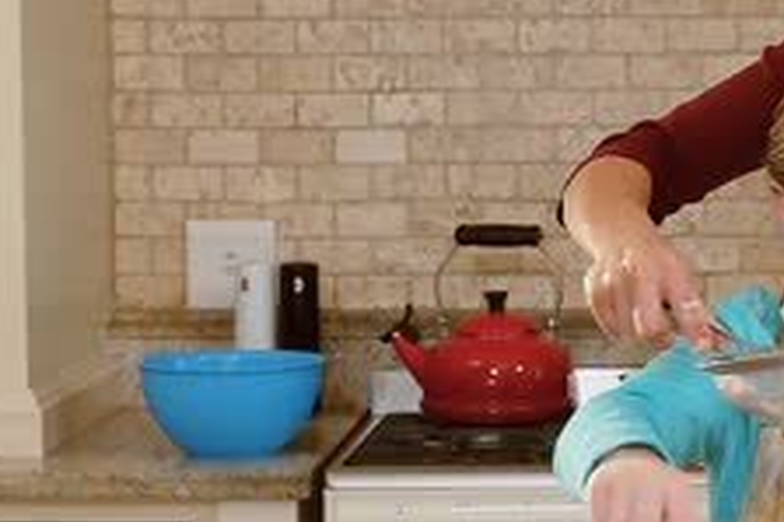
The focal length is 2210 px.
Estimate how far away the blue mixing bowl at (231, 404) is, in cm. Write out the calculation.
Endpoints: (141, 388), (321, 388)
Actual size ~ 26.6 cm
Size in the image = 321 - 141 = 180 px
Depth = focal length * actual size / size in the image = 2210 * 26.6 / 180 = 326.6 cm
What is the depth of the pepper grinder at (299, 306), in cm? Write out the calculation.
Endpoints: (299, 260), (299, 351)
Actual size ~ 15.4 cm
Size in the image = 351 - 260 = 91 px
Depth = focal length * actual size / size in the image = 2210 * 15.4 / 91 = 374.0 cm
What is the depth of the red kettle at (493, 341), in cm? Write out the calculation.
Endpoints: (478, 222), (478, 426)
Actual size ~ 31.9 cm
Size in the image = 426 - 222 = 204 px
Depth = focal length * actual size / size in the image = 2210 * 31.9 / 204 = 345.6 cm
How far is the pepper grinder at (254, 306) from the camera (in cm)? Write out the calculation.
Endpoints: (255, 263), (254, 349)
Actual size ~ 14.6 cm
Size in the image = sqrt((255 - 254)**2 + (349 - 263)**2) = 86 px
Depth = focal length * actual size / size in the image = 2210 * 14.6 / 86 = 375.2 cm
